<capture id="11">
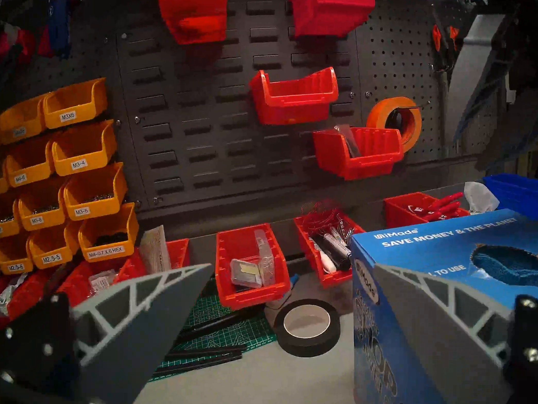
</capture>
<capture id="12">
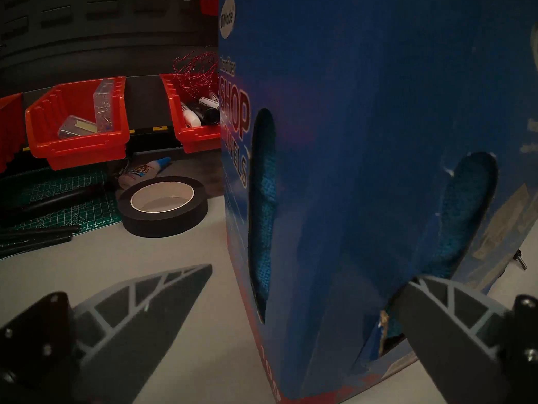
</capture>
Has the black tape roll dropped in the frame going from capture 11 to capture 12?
no
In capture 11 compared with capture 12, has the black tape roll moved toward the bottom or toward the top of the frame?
toward the bottom
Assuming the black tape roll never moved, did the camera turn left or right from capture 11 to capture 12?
right
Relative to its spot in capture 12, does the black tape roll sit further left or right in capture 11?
right
